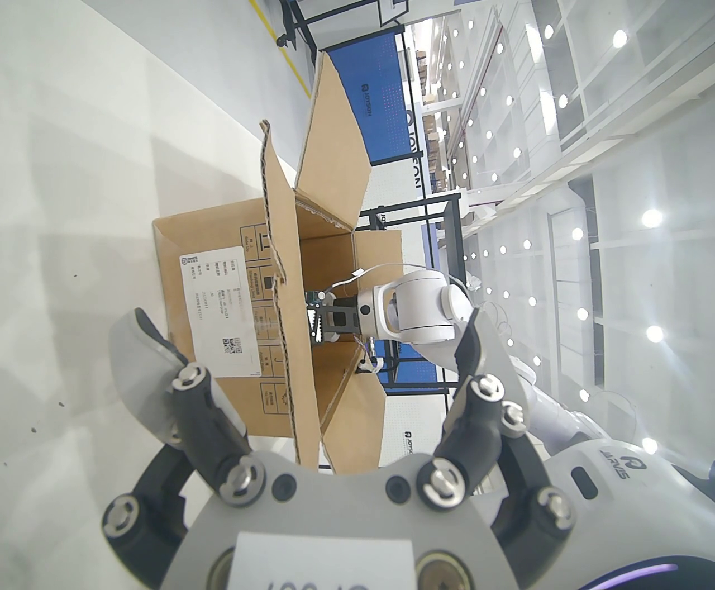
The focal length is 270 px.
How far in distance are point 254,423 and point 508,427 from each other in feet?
0.751

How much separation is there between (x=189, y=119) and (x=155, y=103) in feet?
0.175

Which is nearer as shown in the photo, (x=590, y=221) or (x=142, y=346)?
(x=142, y=346)

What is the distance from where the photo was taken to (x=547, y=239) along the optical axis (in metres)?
4.609

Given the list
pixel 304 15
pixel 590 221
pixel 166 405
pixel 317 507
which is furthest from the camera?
pixel 590 221

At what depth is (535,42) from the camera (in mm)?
3593

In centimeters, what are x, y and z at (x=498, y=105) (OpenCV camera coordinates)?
(278.1, -344.4, 450.4)

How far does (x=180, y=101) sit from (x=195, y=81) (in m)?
1.313

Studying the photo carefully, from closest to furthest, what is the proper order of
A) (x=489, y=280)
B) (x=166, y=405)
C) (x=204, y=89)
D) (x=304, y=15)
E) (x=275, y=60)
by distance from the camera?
(x=166, y=405)
(x=204, y=89)
(x=275, y=60)
(x=304, y=15)
(x=489, y=280)

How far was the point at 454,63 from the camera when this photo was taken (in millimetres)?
4311

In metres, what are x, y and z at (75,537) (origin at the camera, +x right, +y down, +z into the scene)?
(-0.202, 0.180, 0.173)

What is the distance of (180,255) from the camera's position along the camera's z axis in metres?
0.256

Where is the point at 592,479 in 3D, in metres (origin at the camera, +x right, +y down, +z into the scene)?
(0.392, 0.280, 0.380)

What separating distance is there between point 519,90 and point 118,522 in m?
6.055

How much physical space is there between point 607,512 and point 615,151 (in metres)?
5.474

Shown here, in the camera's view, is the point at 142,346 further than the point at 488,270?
No

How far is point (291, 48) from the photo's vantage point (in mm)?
2483

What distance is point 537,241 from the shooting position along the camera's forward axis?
15.817ft

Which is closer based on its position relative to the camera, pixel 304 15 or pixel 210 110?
pixel 210 110

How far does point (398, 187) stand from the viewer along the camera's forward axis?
325.1cm

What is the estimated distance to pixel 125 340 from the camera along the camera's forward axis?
85 mm

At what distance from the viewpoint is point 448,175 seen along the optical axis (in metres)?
5.042

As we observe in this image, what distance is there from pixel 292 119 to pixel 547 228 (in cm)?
467.3
